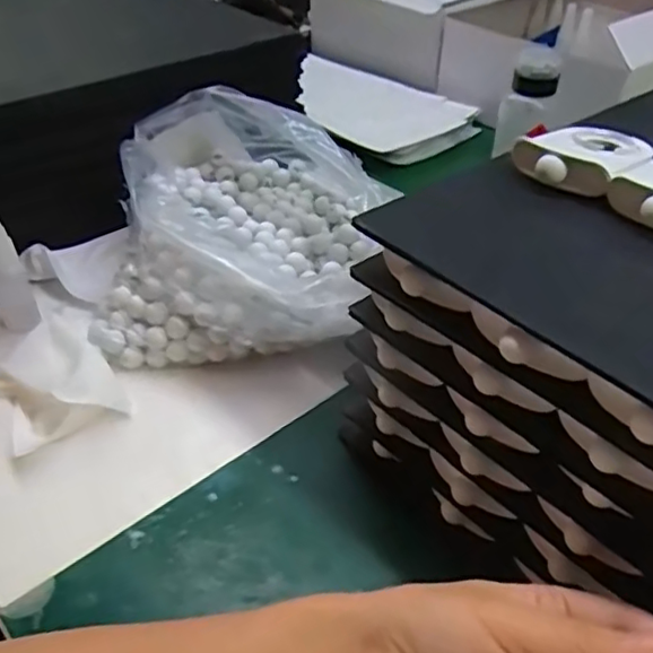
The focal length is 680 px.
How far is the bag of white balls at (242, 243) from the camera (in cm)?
52.5
